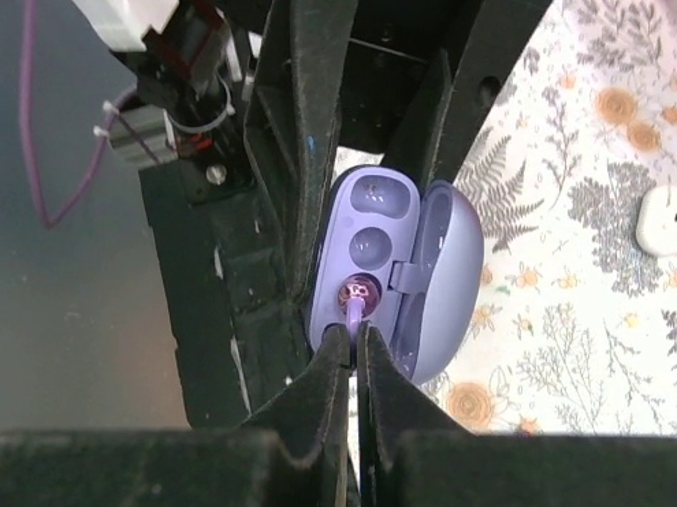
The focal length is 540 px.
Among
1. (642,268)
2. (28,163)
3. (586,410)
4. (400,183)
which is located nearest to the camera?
(400,183)

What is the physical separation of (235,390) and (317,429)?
0.421m

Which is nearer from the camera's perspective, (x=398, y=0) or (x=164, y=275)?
(x=398, y=0)

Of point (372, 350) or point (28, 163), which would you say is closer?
point (372, 350)

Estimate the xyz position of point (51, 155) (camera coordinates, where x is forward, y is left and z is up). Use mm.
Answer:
(568, 297, 102)

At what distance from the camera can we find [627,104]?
1.705 feet

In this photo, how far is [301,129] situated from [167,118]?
447mm

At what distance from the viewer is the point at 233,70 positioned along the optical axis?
56.9 centimetres

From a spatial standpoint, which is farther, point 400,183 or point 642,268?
point 642,268

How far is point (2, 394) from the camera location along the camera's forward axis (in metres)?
0.499

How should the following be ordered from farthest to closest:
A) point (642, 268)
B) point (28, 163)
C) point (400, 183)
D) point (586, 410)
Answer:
point (28, 163), point (642, 268), point (586, 410), point (400, 183)

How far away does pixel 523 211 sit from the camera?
49.9 cm

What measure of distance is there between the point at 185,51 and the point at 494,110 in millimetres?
294

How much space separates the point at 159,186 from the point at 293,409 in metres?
0.496

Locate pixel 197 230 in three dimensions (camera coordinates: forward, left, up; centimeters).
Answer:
(52.7, 13.6, 2.2)

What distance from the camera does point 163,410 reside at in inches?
18.89

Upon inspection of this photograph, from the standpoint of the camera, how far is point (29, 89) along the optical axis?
59.2cm

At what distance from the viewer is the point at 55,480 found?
33 mm

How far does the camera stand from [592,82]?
1.739 ft

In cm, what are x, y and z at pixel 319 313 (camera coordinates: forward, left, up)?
(16.5, 0.6, -1.8)

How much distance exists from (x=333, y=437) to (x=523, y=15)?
144 mm

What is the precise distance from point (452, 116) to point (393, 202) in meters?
0.034

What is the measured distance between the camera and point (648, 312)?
0.461 metres
